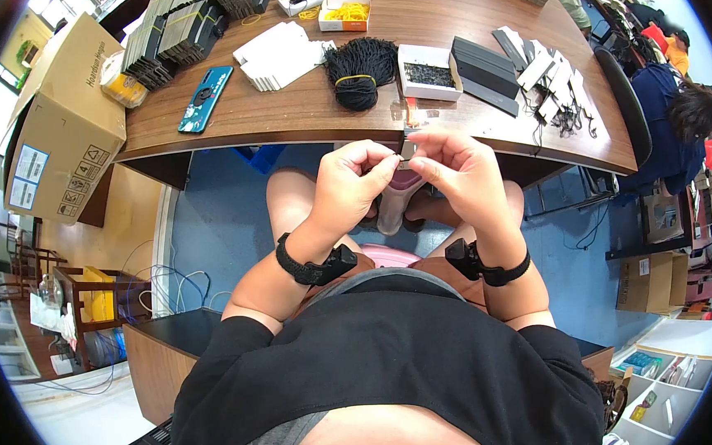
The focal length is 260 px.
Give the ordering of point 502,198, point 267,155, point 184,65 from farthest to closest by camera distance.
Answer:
1. point 267,155
2. point 184,65
3. point 502,198

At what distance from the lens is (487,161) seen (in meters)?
0.211

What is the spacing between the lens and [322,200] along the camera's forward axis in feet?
0.832

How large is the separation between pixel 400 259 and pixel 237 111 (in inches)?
20.34

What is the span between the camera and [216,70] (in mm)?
403

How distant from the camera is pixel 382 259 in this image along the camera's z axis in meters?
0.663

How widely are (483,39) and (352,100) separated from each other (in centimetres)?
36.2

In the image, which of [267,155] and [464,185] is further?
[267,155]

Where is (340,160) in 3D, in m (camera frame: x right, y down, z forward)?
(-0.015, -0.059, 0.240)

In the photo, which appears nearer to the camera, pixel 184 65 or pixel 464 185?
pixel 464 185

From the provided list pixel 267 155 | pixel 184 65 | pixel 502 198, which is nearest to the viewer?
pixel 502 198

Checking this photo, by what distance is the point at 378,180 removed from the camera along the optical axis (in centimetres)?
23.9

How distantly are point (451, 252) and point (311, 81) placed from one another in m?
0.360

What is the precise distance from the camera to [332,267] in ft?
1.104

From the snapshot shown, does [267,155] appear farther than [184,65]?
Yes

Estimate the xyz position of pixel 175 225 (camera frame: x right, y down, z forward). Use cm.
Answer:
(-100.4, 2.9, 116.3)

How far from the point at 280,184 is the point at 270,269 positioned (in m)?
0.285

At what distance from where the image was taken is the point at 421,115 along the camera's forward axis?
37.1cm

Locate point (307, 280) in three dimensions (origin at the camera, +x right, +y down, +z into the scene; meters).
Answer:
(-0.059, 0.071, 0.303)

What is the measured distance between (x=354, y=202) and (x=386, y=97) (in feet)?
0.769

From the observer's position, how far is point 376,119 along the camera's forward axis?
0.375 m

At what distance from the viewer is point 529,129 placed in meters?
0.365

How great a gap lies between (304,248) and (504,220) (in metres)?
0.212
